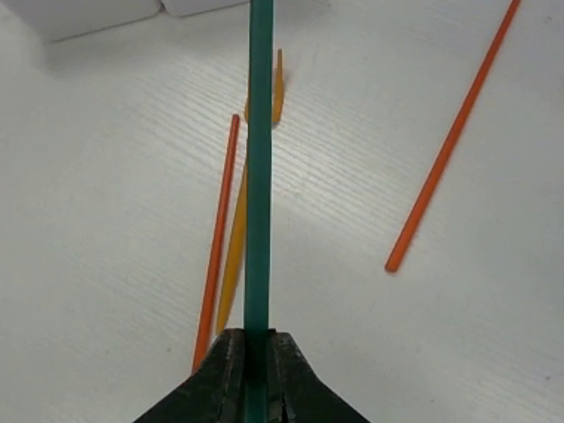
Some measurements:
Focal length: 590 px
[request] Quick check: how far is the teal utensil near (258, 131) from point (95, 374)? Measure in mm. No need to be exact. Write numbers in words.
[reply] two hundred seventy millimetres
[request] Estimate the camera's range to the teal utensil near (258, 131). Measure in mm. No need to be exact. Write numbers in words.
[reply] one hundred twenty-nine millimetres
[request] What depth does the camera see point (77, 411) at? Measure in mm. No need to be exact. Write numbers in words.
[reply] three hundred forty-two millimetres
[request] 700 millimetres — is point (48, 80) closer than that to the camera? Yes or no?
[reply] yes
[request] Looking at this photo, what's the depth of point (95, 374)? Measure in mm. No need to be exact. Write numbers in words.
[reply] three hundred forty-six millimetres
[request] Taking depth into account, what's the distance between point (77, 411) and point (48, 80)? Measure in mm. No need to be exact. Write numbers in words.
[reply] two hundred twenty-two millimetres
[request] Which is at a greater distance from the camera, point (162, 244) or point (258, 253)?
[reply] point (162, 244)
